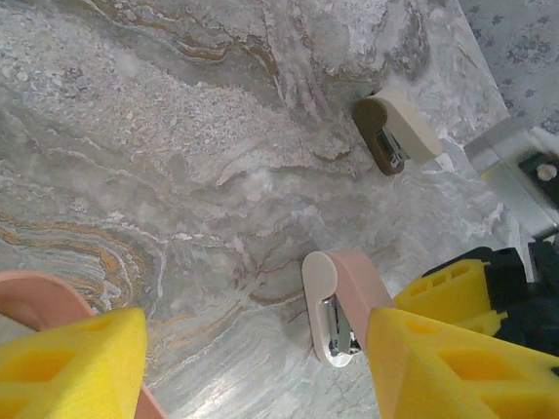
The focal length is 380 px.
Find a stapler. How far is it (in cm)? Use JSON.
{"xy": [397, 135], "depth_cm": 27.6}
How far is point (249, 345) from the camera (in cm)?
19.2
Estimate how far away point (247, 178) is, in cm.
21.6
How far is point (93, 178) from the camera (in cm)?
16.5
